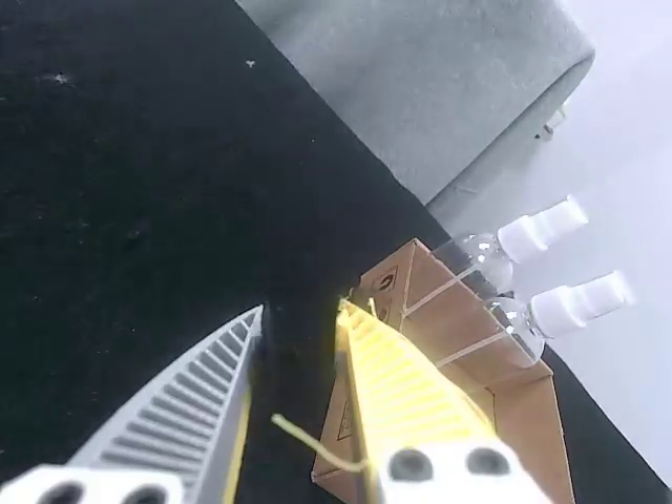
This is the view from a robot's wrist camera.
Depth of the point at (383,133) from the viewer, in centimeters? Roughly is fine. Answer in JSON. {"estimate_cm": 65}
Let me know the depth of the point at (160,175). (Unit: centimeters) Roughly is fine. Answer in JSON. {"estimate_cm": 26}
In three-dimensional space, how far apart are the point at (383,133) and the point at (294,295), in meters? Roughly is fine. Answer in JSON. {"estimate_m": 0.42}
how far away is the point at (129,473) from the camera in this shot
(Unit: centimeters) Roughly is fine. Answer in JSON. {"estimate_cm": 7}
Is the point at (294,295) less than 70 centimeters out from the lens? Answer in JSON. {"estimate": true}
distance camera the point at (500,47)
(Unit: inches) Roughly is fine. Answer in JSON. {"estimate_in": 22}
